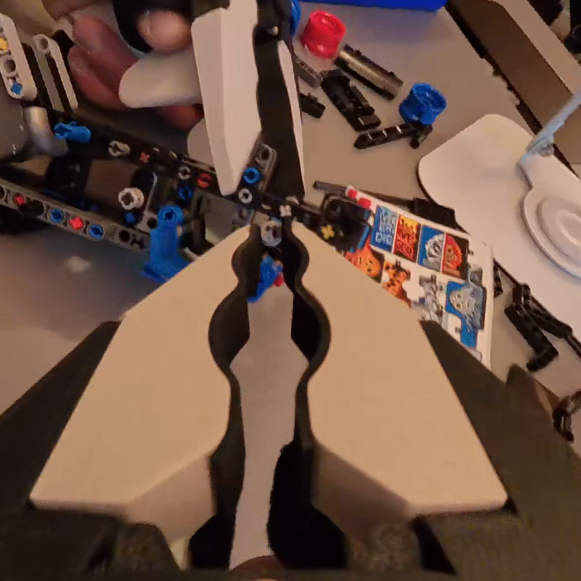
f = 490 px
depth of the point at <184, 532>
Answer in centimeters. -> 7.4 cm
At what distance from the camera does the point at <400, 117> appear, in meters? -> 0.381 m
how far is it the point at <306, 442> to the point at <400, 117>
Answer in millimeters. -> 354 mm
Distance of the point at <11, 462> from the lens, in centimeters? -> 6.7 cm
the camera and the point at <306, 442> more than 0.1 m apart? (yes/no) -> no
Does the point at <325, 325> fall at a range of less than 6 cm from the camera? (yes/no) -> no
